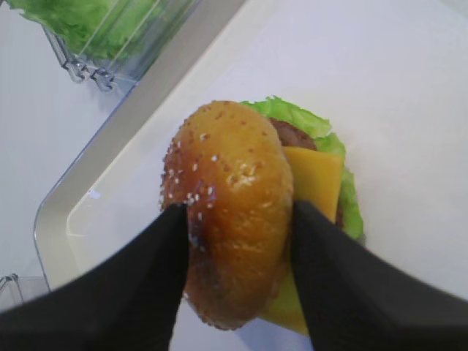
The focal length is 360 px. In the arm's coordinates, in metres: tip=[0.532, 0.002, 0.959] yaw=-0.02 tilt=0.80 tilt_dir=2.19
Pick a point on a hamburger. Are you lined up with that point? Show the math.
Hamburger: pixel (244, 159)
Where the gripper would land if it went straight down: (237, 241)
Error right in the picture: about 0.011 m
Error up in the picture: about 0.024 m
Picture right, in the arm's axes = (cos(yaw), sin(yaw)) = (cos(-0.02), sin(-0.02)) = (1.000, -0.020)
Picture up, in the arm's axes = (-sin(yaw), cos(yaw)) = (0.020, 1.000)
Move = error right * picture right + error up * picture up = 0.011 * (1.000, -0.020) + 0.024 * (0.020, 1.000) = (0.011, 0.024) m
New position = tip + move = (0.532, 0.002) + (0.011, 0.024) = (0.543, 0.026) m
Length of the move = sqrt(0.011^2 + 0.024^2) = 0.026 m
Lined up (within 0.02 m)? 0.026 >= 0.02, so no
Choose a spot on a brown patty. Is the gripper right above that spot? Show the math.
Brown patty: pixel (291, 137)
Where the gripper would land if it went straight down: (237, 241)
Error right in the picture: about 0.002 m
Error up in the picture: about 0.048 m
Picture right, in the arm's axes = (cos(yaw), sin(yaw)) = (cos(-0.02), sin(-0.02)) = (1.000, -0.020)
Picture up, in the arm's axes = (-sin(yaw), cos(yaw)) = (0.020, 1.000)
Move = error right * picture right + error up * picture up = 0.002 * (1.000, -0.020) + 0.048 * (0.020, 1.000) = (0.003, 0.048) m
New position = tip + move = (0.532, 0.002) + (0.003, 0.048) = (0.535, 0.050) m
Length of the move = sqrt(0.003^2 + 0.048^2) = 0.048 m
Lined up (within 0.02 m)? 0.048 >= 0.02, so no
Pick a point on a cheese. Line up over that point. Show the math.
Cheese: pixel (317, 171)
Where the gripper would land if it went straight down: (237, 241)
Error right in the picture: about 0.016 m
Error up in the picture: about 0.028 m
Picture right, in the arm's axes = (cos(yaw), sin(yaw)) = (cos(-0.02), sin(-0.02)) = (1.000, -0.020)
Picture up, in the arm's axes = (-sin(yaw), cos(yaw)) = (0.020, 1.000)
Move = error right * picture right + error up * picture up = 0.016 * (1.000, -0.020) + 0.028 * (0.020, 1.000) = (0.017, 0.028) m
New position = tip + move = (0.532, 0.002) + (0.017, 0.028) = (0.549, 0.030) m
Length of the move = sqrt(0.017^2 + 0.028^2) = 0.033 m
Lined up already (within 0.02 m)? 0.033 >= 0.02, so no
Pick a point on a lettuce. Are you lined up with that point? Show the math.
Lettuce: pixel (273, 107)
Where the gripper would land if it went straight down: (237, 241)
Error right in the picture: about -0.014 m (measured parallel to the ground, though from here the point appears right of the landing spot)
Error up in the picture: about 0.074 m
Picture right, in the arm's axes = (cos(yaw), sin(yaw)) = (cos(-0.02), sin(-0.02)) = (1.000, -0.020)
Picture up, in the arm's axes = (-sin(yaw), cos(yaw)) = (0.020, 1.000)
Move = error right * picture right + error up * picture up = -0.014 * (1.000, -0.020) + 0.074 * (0.020, 1.000) = (-0.013, 0.074) m
New position = tip + move = (0.532, 0.002) + (-0.013, 0.074) = (0.519, 0.076) m
Length of the move = sqrt((-0.013)^2 + 0.074^2) = 0.075 m
Lined up (within 0.02 m)? 0.075 >= 0.02, so no
